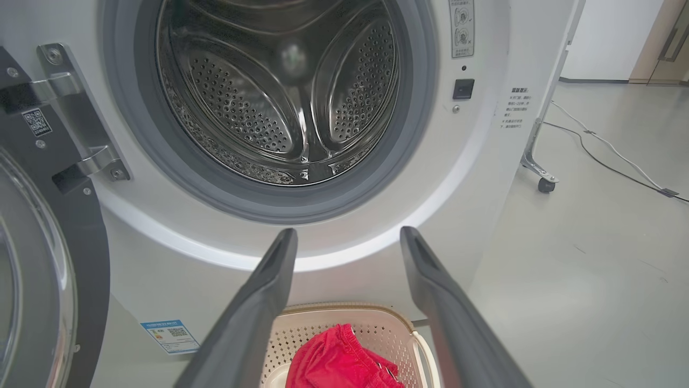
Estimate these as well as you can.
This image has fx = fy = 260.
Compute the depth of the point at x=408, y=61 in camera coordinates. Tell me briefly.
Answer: In this image, the depth of the point at x=408, y=61 is roughly 26 cm.
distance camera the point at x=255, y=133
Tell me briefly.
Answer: The range from the camera to the point at x=255, y=133 is 63 cm.
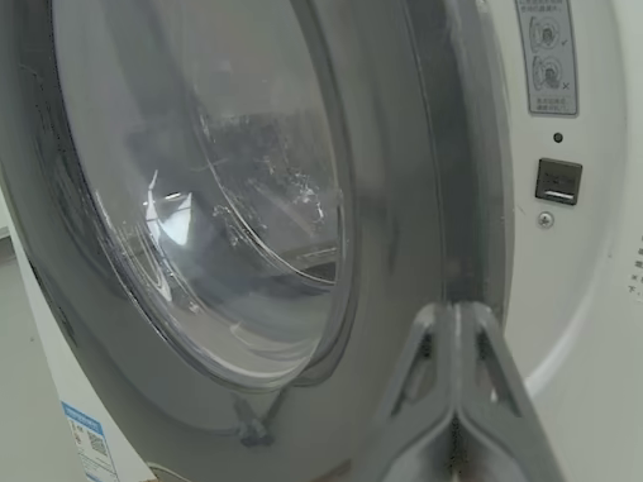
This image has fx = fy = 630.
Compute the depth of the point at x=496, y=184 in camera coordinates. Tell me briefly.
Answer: In this image, the depth of the point at x=496, y=184 is roughly 18 cm.
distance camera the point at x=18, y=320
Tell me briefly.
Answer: The range from the camera to the point at x=18, y=320 is 108 cm.
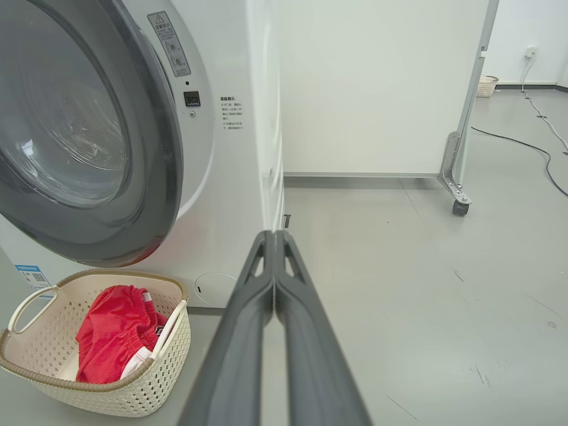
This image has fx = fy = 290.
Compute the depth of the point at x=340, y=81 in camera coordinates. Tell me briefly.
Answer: In this image, the depth of the point at x=340, y=81 is roughly 90 cm.
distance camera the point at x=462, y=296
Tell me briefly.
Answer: The range from the camera to the point at x=462, y=296 is 67 cm.
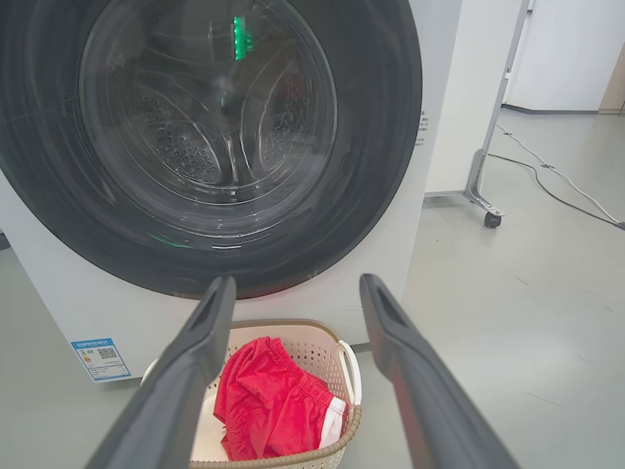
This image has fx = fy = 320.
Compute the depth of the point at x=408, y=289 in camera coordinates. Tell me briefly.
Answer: In this image, the depth of the point at x=408, y=289 is roughly 81 cm.
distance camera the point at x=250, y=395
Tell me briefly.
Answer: The range from the camera to the point at x=250, y=395 is 41 cm.
